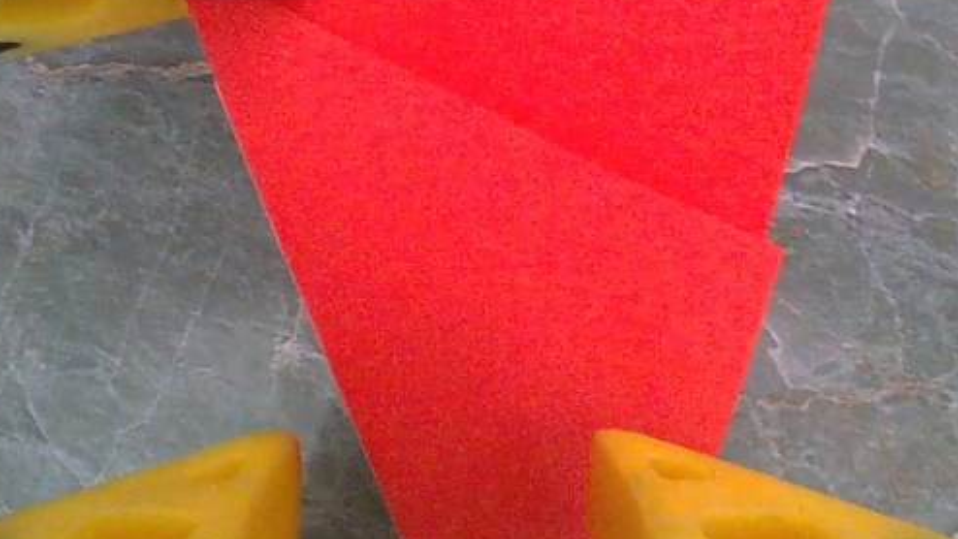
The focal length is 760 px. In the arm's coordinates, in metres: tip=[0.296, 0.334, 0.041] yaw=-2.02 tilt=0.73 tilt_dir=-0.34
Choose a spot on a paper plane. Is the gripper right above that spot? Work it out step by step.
Paper plane: pixel (553, 171)
Going straight down, the gripper lands at: (458, 457)
Error right in the image ≈ 0.015 m
Error up in the image ≈ 0.043 m
Image right, in the arm's axes = (cos(yaw), sin(yaw)) = (cos(-2.02), sin(-2.02)) = (-0.434, -0.901)
Image up, in the arm's axes = (-sin(yaw), cos(yaw)) = (0.901, -0.434)
Move = error right * image right + error up * image up = 0.015 * (-0.434, -0.901) + 0.043 * (0.901, -0.434) = (0.032, -0.032) m
Goal = tip + move = (0.296, 0.334) + (0.032, -0.032) = (0.328, 0.302) m
Distance to move = sqrt(0.032^2 + (-0.032)^2) = 0.045 m
Lined up (within 0.02 m)? 0.045 >= 0.02, so no
